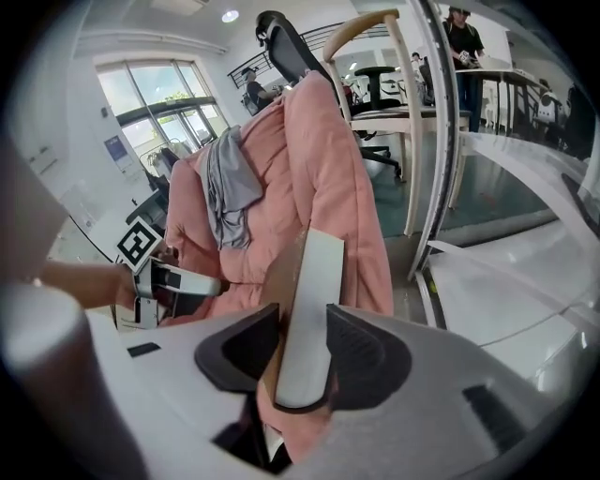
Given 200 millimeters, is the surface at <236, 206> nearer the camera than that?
no
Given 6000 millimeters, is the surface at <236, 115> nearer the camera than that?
yes
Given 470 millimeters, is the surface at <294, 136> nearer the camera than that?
yes
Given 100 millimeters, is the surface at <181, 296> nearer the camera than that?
no
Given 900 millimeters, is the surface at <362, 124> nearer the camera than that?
yes
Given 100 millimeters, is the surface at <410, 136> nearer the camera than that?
no
